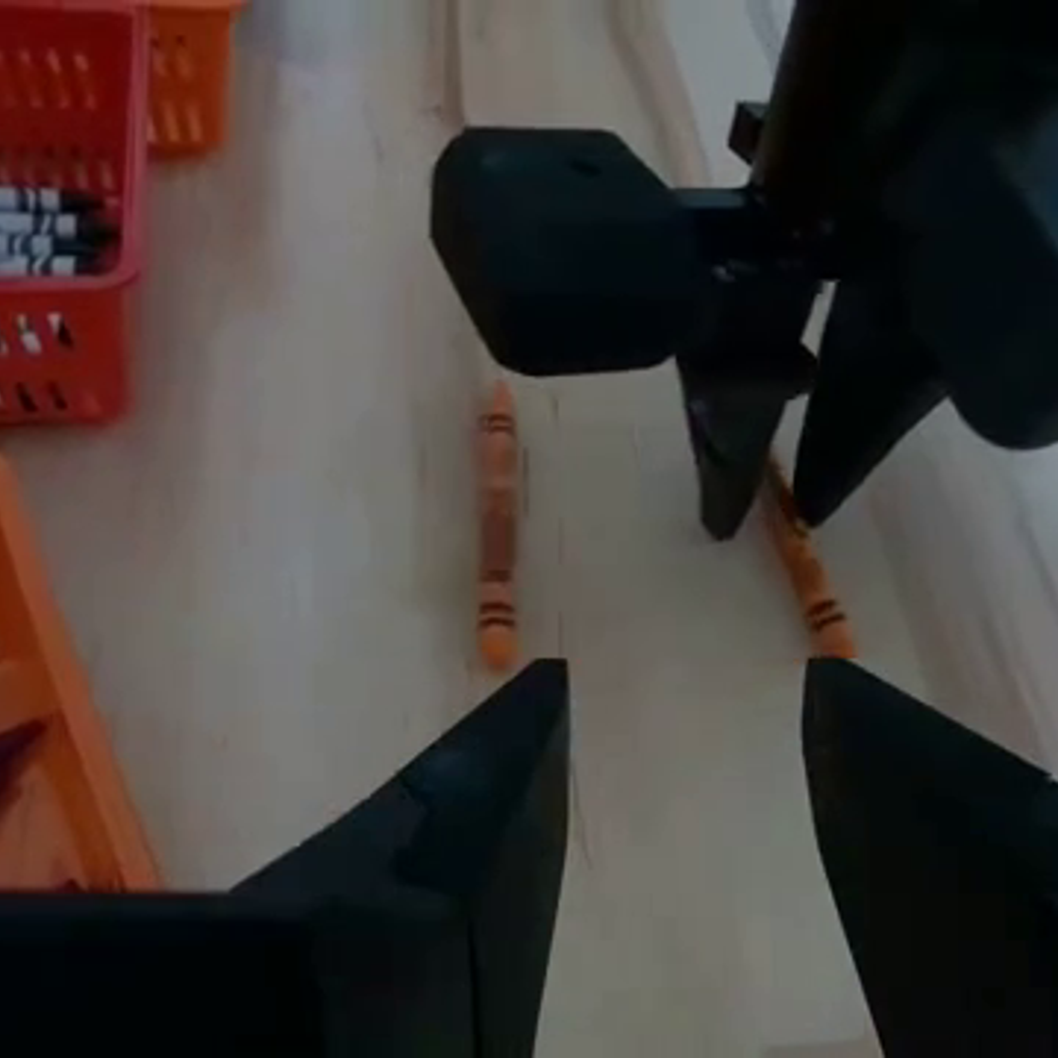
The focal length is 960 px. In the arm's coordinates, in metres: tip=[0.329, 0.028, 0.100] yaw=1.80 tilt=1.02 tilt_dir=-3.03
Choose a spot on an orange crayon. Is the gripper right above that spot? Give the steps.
Orange crayon: pixel (789, 518)
Spot straight below the gripper: (538, 944)
Error right in the image ~ 0.066 m
Error up in the image ~ 0.116 m
Image right, in the arm's axes = (cos(yaw), sin(yaw)) = (cos(1.80), sin(1.80)) = (-0.227, 0.974)
Image up, in the arm's axes = (-sin(yaw), cos(yaw)) = (-0.974, -0.227)
Move = error right * image right + error up * image up = 0.066 * (-0.227, 0.974) + 0.116 * (-0.974, -0.227) = (-0.128, 0.038) m
Goal = tip + move = (0.329, 0.028) + (-0.128, 0.038) = (0.201, 0.066) m
Distance to move = sqrt((-0.128)**2 + 0.038**2) = 0.134 m
Lined up (within 0.02 m)? 0.134 >= 0.02, so no
